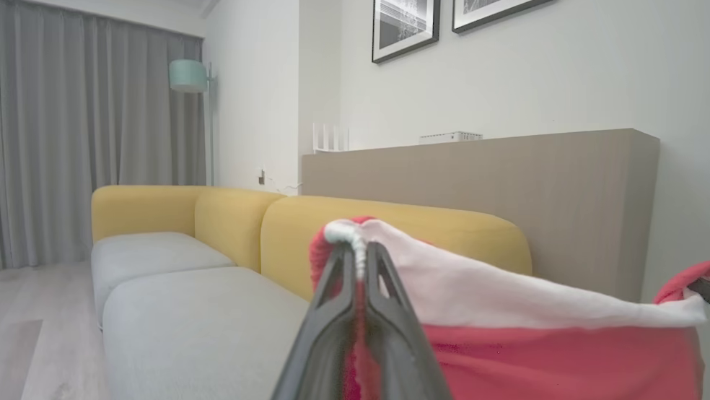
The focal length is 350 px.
1. what's the gap in depth from pixel (519,35) to pixel (218,61)
Measure in m. Answer in JSON.
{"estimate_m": 1.87}
2. Let me know the depth of pixel (472,130). Measure in m. Answer in JSON.
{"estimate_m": 1.42}
3. Please tell me the depth of pixel (629,18) as seen from the camera. Measure in m. Answer in JSON.
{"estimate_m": 1.01}
